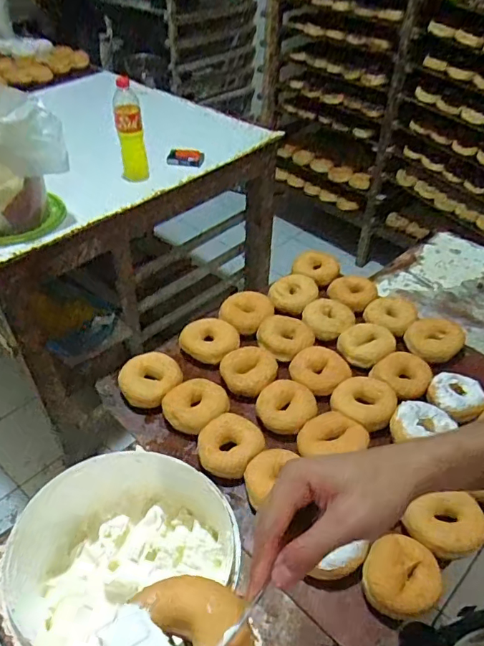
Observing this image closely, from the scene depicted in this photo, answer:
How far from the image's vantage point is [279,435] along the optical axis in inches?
29.25

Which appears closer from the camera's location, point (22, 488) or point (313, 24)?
point (22, 488)

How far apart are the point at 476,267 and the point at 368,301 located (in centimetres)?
32.3

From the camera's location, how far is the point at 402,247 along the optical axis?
265.0 cm

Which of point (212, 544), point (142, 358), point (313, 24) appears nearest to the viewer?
point (212, 544)

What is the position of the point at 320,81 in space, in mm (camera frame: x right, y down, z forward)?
(361, -1088, 2491)

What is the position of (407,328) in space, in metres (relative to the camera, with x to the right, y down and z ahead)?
(0.309, 0.018, 0.929)

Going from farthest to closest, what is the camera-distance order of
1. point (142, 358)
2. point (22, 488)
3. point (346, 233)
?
point (346, 233) > point (22, 488) > point (142, 358)

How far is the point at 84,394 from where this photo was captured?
149.9 cm

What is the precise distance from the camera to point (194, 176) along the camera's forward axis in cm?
149.4

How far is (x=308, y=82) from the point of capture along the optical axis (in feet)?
8.25

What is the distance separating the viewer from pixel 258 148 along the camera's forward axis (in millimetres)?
1704

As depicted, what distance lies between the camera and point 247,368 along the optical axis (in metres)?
0.83

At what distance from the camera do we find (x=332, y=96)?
8.041 ft

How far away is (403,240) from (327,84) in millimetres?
809

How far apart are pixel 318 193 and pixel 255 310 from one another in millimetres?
1985

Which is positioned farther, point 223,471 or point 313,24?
point 313,24

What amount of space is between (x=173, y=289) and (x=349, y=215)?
49.84 inches

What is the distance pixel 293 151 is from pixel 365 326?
6.344 ft

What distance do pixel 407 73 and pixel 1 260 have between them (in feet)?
6.00

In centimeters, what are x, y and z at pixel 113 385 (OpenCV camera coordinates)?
(-21.5, 10.8, 80.3)

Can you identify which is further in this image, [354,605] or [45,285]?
[45,285]

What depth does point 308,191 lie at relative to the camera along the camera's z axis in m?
2.84
